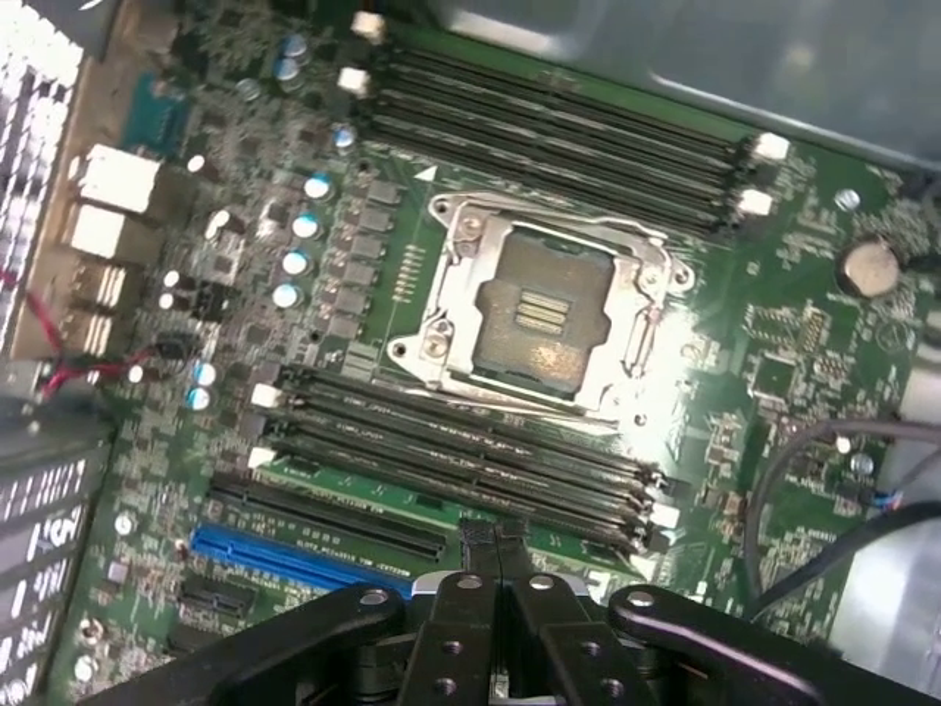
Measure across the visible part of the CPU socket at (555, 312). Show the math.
Actual size ≈ 8.4 cm
Edges: (436, 277), (653, 341)
Size in pixels = √((653 − 436)² + (341 − 277)²) = 226 px
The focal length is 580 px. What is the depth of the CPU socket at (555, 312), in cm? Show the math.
Depth = focal length × actual size / size in pixels = 580 × 8.4 / 226 = 21.6 cm
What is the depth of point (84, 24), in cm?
17.7
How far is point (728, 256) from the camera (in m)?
0.220
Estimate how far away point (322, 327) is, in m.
0.219
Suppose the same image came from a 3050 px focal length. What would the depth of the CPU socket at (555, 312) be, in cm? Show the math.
Depth = focal length × actual size / size in pixels = 3050 × 8.4 / 226 = 113.4 cm
